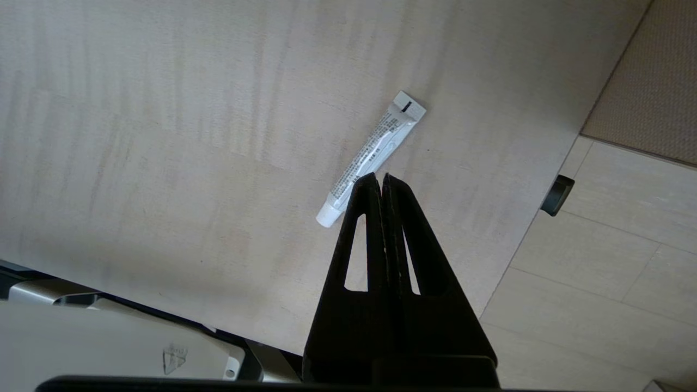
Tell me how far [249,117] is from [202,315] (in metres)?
0.125

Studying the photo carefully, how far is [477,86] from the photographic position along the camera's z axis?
16.2 centimetres

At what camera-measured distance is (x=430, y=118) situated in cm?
16.9

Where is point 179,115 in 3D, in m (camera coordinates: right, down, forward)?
(-0.087, -0.041, 0.179)

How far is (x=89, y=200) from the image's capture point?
19.7cm

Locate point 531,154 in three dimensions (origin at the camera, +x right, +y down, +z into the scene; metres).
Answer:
(0.089, -0.020, 0.169)

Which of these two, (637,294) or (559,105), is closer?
(559,105)

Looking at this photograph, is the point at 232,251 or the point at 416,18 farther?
the point at 232,251

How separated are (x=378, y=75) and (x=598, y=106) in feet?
0.335

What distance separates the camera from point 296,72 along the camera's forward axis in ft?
0.550

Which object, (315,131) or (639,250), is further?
(639,250)

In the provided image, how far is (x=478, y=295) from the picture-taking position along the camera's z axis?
197 millimetres

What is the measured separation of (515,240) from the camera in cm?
18.5

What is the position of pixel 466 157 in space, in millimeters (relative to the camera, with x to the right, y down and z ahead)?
(58, -19, 173)

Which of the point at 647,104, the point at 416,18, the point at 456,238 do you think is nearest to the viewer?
the point at 647,104

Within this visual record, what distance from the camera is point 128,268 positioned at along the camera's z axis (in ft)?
0.674

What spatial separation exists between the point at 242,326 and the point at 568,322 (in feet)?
3.442

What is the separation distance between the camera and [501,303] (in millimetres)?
980

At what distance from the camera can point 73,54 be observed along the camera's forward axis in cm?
17.4

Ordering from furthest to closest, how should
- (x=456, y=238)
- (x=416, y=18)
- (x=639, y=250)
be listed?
1. (x=639, y=250)
2. (x=456, y=238)
3. (x=416, y=18)

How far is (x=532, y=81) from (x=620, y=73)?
0.035 meters

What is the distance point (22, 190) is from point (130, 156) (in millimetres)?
74

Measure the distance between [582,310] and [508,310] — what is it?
0.196 metres
